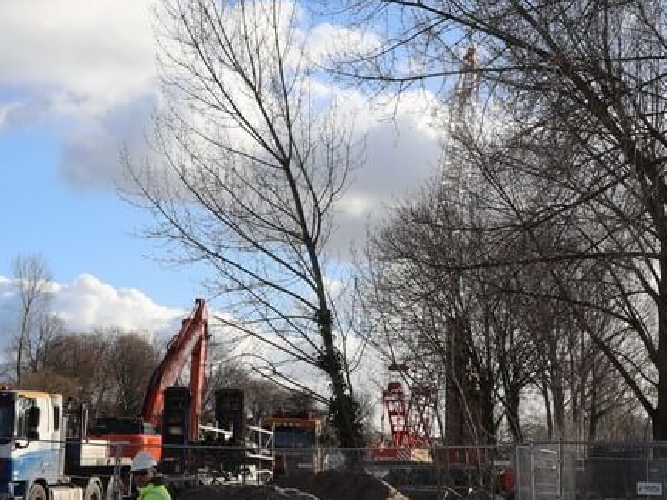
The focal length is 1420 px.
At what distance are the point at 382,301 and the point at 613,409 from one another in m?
24.0

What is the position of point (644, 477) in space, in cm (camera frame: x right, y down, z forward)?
(422, 309, 1899)

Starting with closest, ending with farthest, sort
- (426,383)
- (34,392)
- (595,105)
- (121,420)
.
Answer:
(595,105) < (34,392) < (121,420) < (426,383)

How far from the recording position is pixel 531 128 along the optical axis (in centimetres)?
1828

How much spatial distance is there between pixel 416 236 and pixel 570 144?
63.5ft

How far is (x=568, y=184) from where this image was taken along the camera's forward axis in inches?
763

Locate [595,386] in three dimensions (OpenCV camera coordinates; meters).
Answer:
(9.90, 5.18, 53.11)

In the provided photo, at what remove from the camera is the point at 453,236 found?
102 feet

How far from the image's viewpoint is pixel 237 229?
31.1 m

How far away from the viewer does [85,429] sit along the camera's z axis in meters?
34.0

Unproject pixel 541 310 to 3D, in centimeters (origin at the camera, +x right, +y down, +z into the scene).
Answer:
(526, 155, 3558)

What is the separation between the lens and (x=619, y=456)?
19.2m

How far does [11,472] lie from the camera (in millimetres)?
26676

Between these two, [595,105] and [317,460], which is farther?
[317,460]

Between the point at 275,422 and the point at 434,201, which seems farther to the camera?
the point at 275,422

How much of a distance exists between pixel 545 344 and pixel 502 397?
8.81 meters

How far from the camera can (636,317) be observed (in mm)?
37034

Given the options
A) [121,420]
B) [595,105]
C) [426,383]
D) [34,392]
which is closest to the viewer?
[595,105]

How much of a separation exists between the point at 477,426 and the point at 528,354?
1047cm

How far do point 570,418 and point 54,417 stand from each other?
944 inches

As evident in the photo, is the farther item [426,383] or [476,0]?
[426,383]

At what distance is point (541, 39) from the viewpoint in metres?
18.1

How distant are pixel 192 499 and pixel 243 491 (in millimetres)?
725
